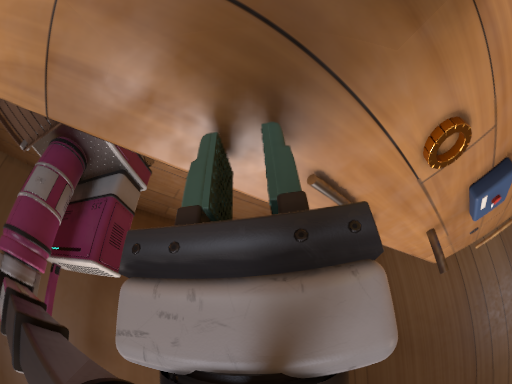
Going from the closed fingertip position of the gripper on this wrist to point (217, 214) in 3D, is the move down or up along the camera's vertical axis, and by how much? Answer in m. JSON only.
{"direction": "down", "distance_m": 0.036}

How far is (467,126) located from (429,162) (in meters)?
0.051

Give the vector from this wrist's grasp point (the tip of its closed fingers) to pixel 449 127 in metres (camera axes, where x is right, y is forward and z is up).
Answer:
(0.159, -0.020, 0.025)

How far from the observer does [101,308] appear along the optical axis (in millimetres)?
968

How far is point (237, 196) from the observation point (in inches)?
57.11

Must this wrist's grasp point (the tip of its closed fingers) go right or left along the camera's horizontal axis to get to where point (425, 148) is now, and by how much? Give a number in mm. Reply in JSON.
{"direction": "right", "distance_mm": 152}

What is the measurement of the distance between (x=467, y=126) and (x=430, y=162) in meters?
0.050

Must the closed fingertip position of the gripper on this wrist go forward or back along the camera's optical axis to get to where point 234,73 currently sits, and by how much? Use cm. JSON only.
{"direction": "back", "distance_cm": 3.2}

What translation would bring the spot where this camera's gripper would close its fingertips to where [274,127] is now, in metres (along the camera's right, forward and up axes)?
(0.016, -0.022, 0.008)

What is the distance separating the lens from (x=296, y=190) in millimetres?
81

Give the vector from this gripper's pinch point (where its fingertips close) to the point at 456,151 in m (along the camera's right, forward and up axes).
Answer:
(0.196, 0.002, 0.013)

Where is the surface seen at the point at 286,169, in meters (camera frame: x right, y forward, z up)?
(0.013, 0.088, 0.010)

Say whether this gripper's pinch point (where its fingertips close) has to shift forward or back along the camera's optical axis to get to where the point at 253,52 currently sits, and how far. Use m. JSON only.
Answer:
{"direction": "back", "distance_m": 0.041}

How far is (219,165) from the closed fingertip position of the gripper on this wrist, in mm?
26

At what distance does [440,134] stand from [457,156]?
0.051 meters

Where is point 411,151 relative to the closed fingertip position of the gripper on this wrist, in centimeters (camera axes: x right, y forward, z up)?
(14.0, 1.5, 0.9)

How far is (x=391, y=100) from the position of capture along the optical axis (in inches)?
4.21

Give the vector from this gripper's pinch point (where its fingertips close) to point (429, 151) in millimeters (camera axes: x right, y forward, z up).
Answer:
(151, 2, 8)

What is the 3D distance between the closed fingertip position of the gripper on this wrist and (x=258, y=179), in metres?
0.042

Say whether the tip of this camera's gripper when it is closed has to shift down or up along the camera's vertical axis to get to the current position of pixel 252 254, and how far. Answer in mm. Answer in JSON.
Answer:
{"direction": "down", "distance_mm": 45}
